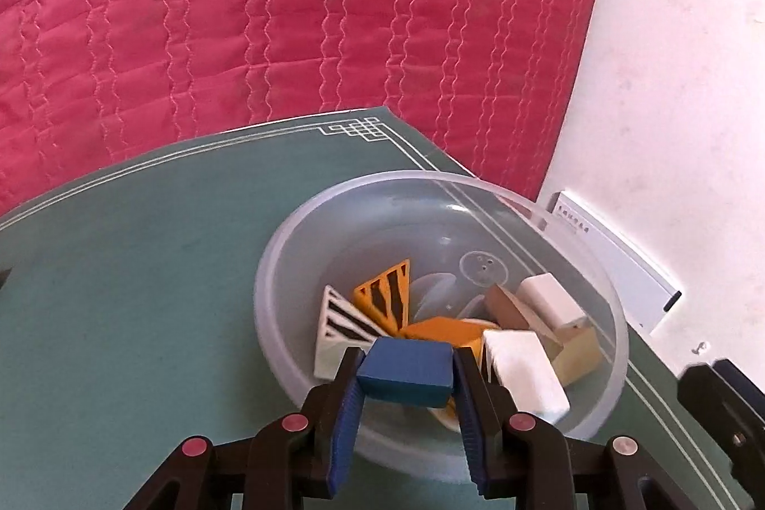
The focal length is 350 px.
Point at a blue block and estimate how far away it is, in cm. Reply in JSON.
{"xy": [402, 369], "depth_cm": 10.8}
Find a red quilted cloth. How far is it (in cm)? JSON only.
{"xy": [399, 18], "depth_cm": 38.2}
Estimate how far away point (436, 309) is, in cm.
21.4
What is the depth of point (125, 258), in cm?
20.0
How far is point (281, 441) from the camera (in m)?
0.070
